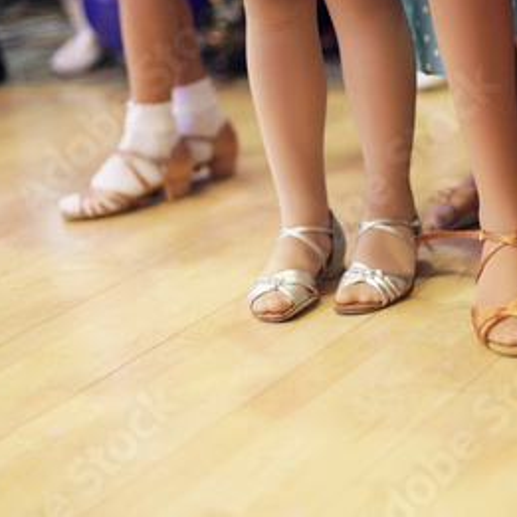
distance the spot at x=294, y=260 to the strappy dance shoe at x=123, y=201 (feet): 1.6
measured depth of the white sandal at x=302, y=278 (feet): 5.5
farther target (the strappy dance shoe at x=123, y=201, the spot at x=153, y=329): strappy dance shoe at x=123, y=201
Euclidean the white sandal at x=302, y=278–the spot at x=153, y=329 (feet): 0.5
